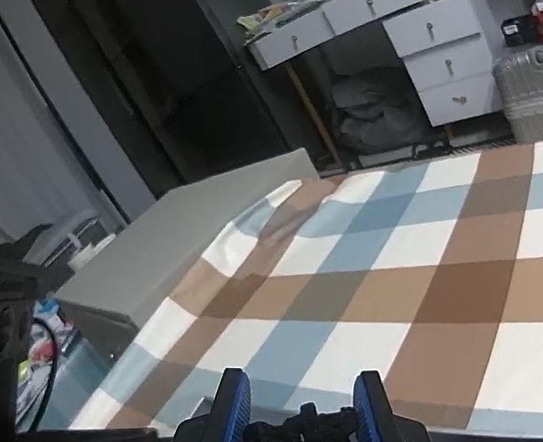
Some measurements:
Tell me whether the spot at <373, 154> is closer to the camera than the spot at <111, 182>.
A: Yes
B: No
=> A
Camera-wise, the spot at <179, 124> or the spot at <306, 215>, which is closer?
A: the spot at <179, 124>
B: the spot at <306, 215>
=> B
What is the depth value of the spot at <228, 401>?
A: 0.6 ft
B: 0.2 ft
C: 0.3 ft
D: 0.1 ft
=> C
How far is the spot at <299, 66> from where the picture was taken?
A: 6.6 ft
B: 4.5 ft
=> A
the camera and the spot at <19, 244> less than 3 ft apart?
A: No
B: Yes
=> A
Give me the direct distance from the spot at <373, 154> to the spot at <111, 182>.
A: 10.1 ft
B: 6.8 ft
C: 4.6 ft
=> B
